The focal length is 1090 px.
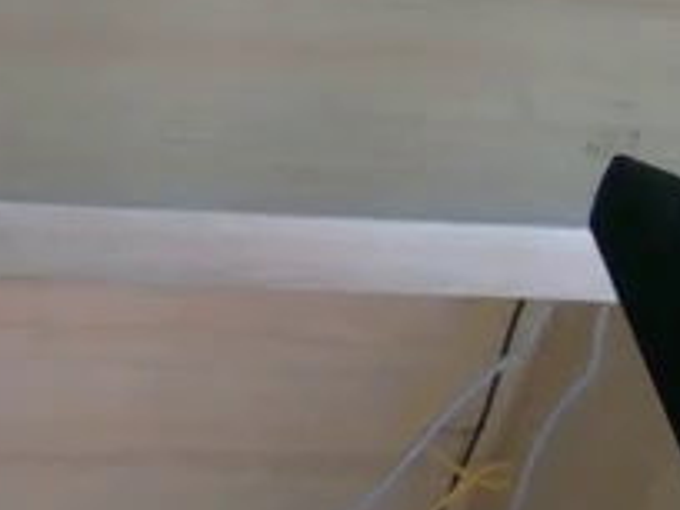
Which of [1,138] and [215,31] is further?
[215,31]

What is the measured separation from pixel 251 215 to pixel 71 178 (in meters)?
0.034

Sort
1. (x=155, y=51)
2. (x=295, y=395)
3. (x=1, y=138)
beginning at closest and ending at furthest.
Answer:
(x=1, y=138) → (x=155, y=51) → (x=295, y=395)

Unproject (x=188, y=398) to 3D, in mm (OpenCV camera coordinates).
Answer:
(-116, 108, 812)

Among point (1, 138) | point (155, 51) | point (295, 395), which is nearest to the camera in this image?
point (1, 138)

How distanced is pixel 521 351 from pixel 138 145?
25.45 inches

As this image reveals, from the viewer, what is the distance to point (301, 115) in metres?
0.228

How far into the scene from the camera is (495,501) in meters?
0.894

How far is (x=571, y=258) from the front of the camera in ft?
0.713

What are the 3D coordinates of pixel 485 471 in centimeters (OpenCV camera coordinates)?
(10.6, 16.9, 89.1)

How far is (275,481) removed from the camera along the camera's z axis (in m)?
0.890

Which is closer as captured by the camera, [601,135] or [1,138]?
[1,138]

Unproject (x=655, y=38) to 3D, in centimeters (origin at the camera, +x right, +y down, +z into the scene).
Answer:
(7.5, -5.4, 28.7)

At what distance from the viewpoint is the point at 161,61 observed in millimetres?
233

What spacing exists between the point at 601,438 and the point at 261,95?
599 millimetres

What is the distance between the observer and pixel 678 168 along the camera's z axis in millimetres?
240

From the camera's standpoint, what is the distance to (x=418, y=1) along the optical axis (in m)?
0.279

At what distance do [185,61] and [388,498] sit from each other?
723 millimetres

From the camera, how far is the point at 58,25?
23.7cm

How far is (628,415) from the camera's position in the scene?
75.3cm

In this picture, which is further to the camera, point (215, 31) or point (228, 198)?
point (215, 31)

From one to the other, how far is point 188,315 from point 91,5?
56.4cm

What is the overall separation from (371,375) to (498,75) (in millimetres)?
587
